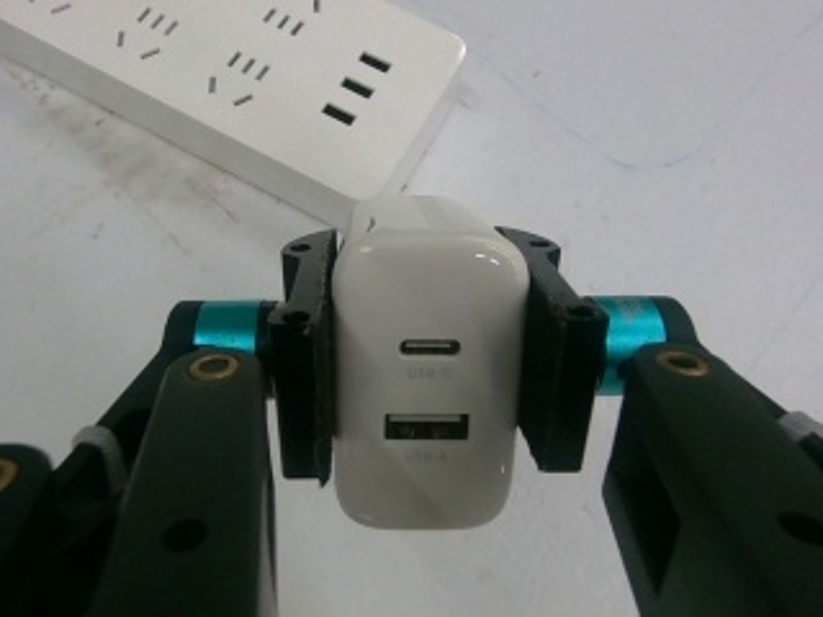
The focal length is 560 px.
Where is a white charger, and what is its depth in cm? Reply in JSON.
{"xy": [428, 276], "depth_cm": 8.8}
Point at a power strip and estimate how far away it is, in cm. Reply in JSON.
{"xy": [291, 88], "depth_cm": 20.9}
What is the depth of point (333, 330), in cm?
9.3
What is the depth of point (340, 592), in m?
0.184
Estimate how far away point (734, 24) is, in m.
0.268
